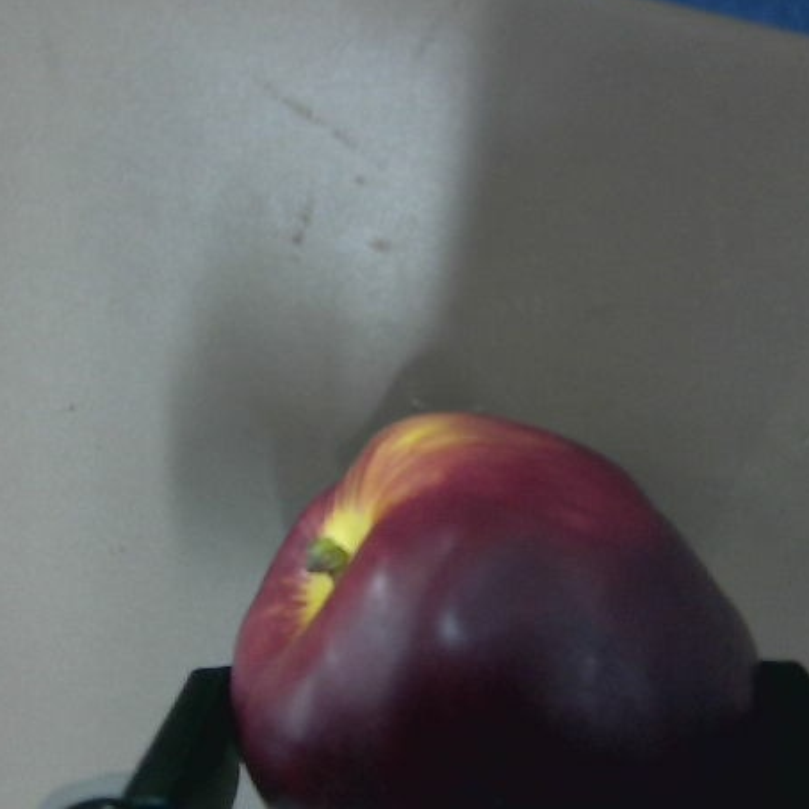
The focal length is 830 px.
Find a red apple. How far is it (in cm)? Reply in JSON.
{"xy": [482, 626], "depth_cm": 12.0}
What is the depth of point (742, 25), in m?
0.132
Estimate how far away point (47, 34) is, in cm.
13.6
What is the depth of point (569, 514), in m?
0.133
